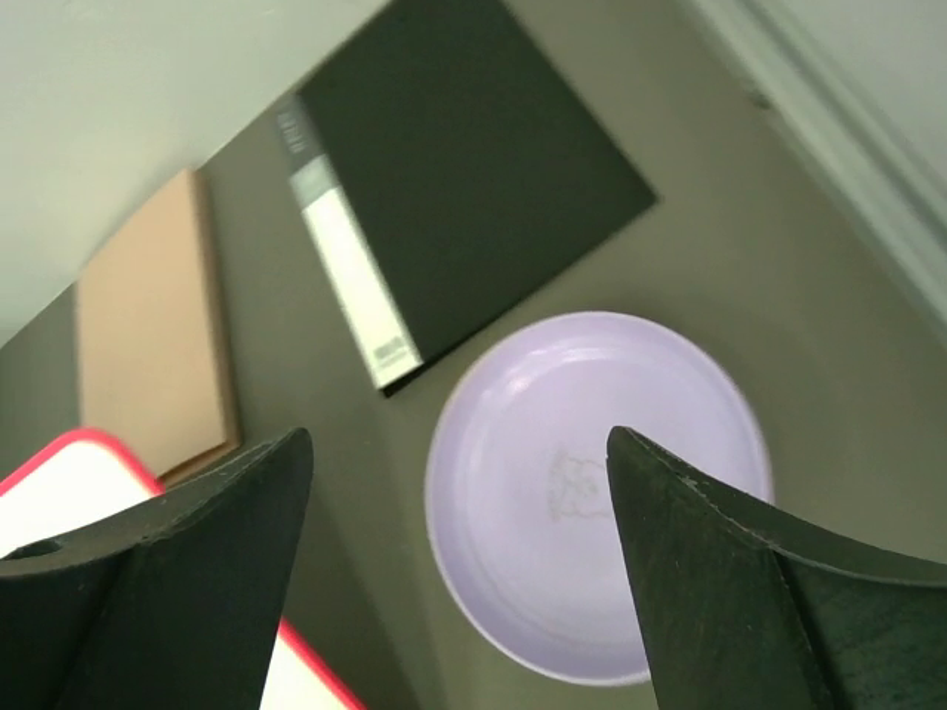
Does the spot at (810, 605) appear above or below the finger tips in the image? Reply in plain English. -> In the image, the spot at (810, 605) is below the finger tips.
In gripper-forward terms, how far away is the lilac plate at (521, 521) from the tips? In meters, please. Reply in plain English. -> Depth-wise, along the approach, the lilac plate at (521, 521) lies in front of the fingers by 0.076 meters.
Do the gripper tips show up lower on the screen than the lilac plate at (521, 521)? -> No.
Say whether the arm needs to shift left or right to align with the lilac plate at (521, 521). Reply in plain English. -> Measured against the claw, the lilac plate at (521, 521) lies right.
